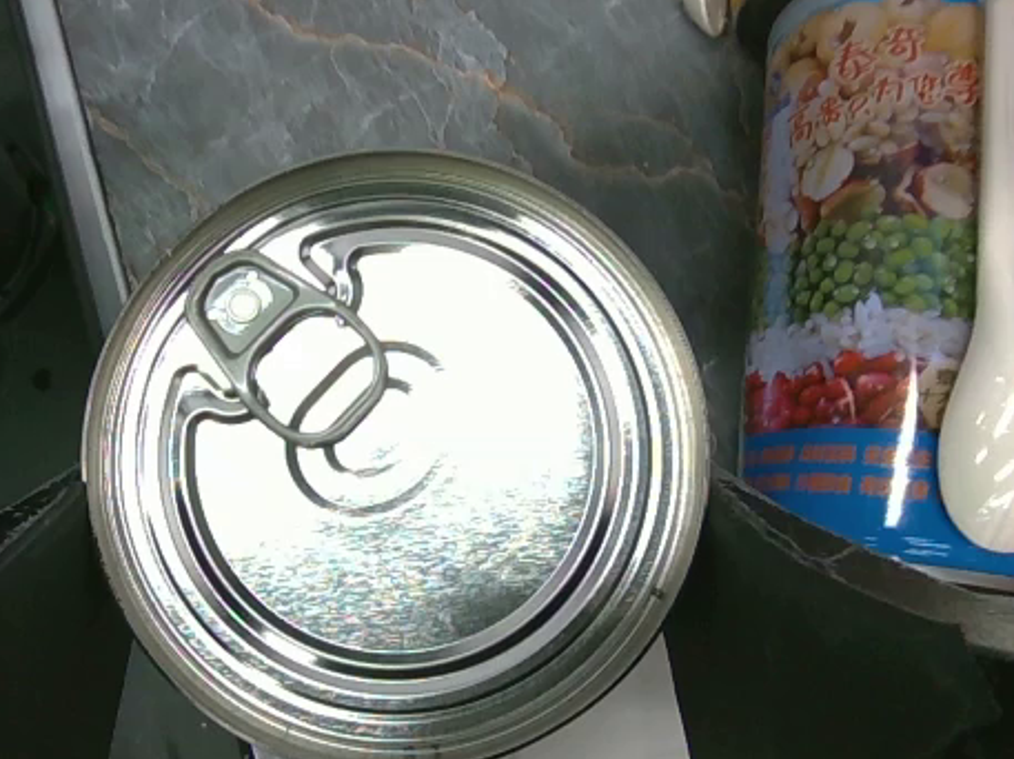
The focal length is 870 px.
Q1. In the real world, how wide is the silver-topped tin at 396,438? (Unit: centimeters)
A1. 8.2

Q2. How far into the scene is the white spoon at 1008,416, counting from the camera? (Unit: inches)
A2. 6.4

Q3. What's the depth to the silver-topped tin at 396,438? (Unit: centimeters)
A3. 11.7

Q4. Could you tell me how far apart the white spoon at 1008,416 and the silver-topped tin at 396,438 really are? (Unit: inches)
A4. 4.9

